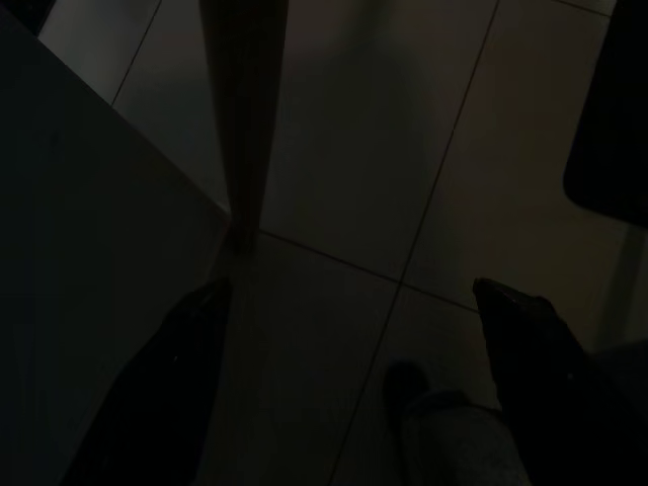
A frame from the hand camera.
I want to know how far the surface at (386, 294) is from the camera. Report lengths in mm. approximately 650 mm
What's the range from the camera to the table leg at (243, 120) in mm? approximately 279 mm
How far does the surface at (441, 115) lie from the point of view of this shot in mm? approximately 693 mm
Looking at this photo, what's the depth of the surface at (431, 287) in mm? approximately 650 mm
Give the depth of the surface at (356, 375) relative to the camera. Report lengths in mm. approximately 632 mm
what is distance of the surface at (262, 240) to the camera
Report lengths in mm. approximately 664 mm
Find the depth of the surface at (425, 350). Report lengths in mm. approximately 635 mm
